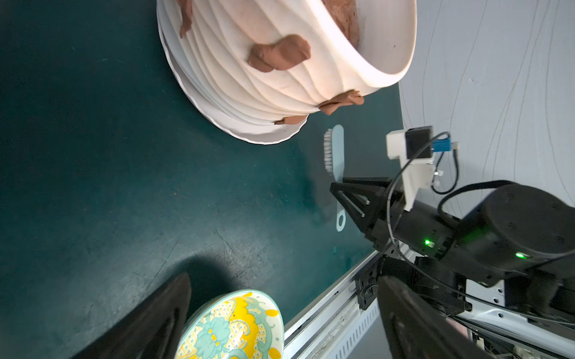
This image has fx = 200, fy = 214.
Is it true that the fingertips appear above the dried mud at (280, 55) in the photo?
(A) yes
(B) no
B

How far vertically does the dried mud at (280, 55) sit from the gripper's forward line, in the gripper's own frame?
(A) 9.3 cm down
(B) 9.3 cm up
B

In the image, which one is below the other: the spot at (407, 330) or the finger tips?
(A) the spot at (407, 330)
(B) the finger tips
A

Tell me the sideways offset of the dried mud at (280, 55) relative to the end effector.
0.3 cm left.

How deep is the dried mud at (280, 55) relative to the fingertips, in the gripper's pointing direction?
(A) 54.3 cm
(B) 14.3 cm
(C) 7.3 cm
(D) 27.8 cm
C

